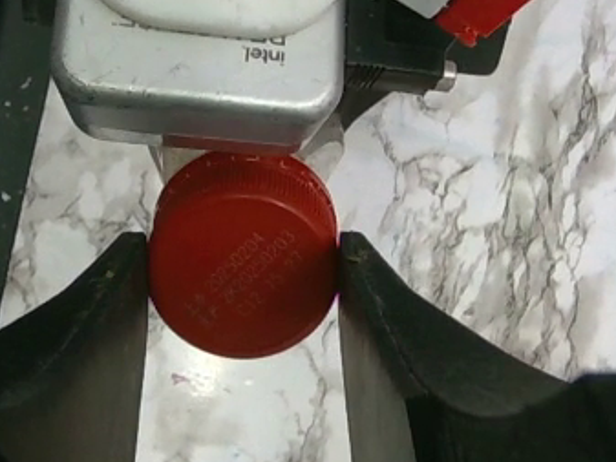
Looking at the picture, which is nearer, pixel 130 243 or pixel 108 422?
pixel 108 422

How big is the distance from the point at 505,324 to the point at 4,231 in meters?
0.307

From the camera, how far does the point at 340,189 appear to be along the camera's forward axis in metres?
0.419

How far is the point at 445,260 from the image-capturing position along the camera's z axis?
445 millimetres

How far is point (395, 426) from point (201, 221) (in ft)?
0.253

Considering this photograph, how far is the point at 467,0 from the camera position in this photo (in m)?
0.090

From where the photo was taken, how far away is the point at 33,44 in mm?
370

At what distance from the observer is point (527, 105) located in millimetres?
425

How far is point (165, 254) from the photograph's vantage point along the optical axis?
135mm

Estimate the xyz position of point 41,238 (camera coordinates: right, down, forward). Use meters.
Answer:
(-0.149, 0.004, 0.396)

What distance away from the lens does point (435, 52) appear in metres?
0.105

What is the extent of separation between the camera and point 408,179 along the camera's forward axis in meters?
0.426

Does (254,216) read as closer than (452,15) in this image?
No

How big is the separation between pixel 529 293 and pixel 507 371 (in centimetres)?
40.0

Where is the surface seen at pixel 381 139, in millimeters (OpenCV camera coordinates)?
(42, -53, 415)

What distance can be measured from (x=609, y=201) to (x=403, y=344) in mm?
406

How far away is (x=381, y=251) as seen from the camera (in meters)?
0.436

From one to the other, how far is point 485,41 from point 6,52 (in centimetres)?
29.6

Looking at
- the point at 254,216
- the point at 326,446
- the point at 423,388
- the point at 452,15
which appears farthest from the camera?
the point at 326,446

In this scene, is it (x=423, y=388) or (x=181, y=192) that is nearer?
(x=423, y=388)

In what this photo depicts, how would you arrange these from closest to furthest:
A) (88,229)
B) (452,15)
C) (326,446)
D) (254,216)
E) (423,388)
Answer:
(423,388) < (452,15) < (254,216) < (88,229) < (326,446)

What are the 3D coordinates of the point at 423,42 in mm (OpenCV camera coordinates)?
(17, -28, 105)

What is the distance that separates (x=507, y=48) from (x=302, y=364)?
22.4cm
